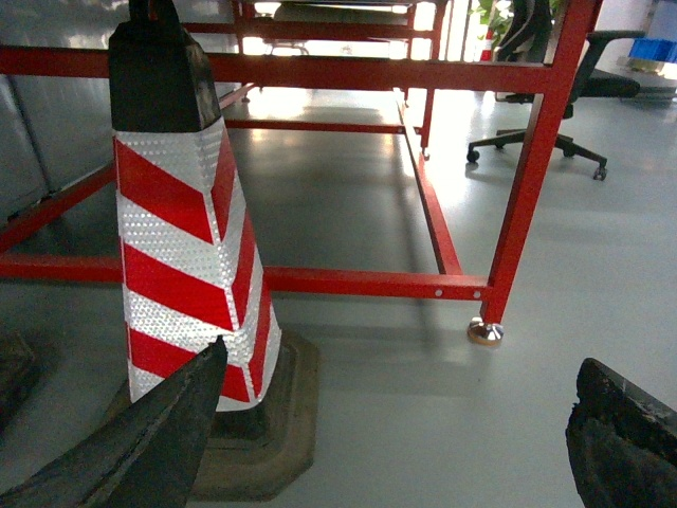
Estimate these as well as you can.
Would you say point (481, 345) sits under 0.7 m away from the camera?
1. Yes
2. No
2
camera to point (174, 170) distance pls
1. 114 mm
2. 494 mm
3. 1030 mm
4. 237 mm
2
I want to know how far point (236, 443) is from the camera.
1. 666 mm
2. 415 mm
1
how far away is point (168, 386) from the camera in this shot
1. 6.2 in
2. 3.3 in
2
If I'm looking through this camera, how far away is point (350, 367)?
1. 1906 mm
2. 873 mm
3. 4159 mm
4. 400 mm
2
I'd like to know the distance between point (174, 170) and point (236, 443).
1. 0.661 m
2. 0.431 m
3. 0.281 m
2
